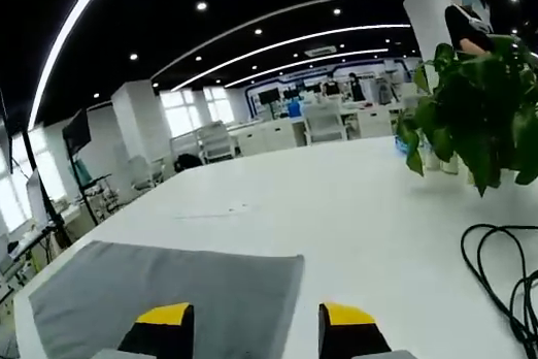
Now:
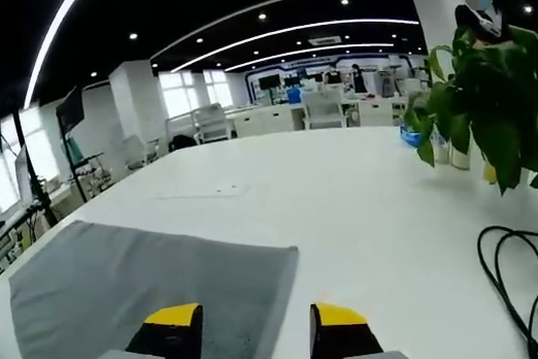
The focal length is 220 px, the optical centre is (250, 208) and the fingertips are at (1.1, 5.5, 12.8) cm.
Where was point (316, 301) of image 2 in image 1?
[325, 302]
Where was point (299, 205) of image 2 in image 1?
[303, 219]
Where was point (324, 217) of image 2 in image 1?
[324, 228]
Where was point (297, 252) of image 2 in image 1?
[303, 260]
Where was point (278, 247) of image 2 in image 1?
[286, 256]
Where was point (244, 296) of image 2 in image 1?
[257, 302]
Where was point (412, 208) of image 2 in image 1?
[403, 215]
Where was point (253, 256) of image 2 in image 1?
[264, 266]
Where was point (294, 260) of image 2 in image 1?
[300, 267]
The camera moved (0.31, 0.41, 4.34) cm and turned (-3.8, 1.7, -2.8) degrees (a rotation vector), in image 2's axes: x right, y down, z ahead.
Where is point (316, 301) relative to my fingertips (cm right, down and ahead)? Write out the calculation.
In image 1: (325, 302)
Lens distortion: too large to triangulate
Depth ≈ 18.2 cm
Right of the camera ≈ 6.1 cm
Down from the camera ≈ 8.6 cm
Offset = (right, down, depth) − fingertips = (6.1, 8.6, 18.2) − (1.1, 5.5, 12.8) = (5.0, 3.1, 5.4) cm
Between the fingers? no
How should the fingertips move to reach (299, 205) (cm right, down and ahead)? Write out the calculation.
In image 1: (303, 219)
Lens distortion: small
Without the rotation = (303, 219) rotated by (3.8, -1.7, 2.8) degrees = (296, 207)
Parallax in x = 296 − 299 = -3 px, too small to triangulate
Depth ≈ 34.2 cm
Right of the camera ≈ 7.8 cm
Down from the camera ≈ -0.5 cm
Offset = (right, down, depth) − fingertips = (7.8, -0.5, 34.2) − (1.1, 5.5, 12.8) = (6.7, -6.0, 21.4) cm
Between the fingers? no
